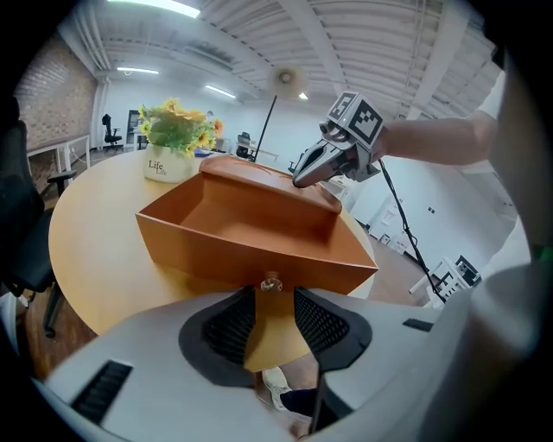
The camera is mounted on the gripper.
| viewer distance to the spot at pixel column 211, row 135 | 222 millimeters |
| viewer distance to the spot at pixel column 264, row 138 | 3905 millimeters |
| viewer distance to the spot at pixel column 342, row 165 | 212 millimeters |
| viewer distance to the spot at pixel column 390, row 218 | 2522 millimeters |
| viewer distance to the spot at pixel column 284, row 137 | 3601 millimeters |
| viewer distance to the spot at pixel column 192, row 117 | 186 millimeters |
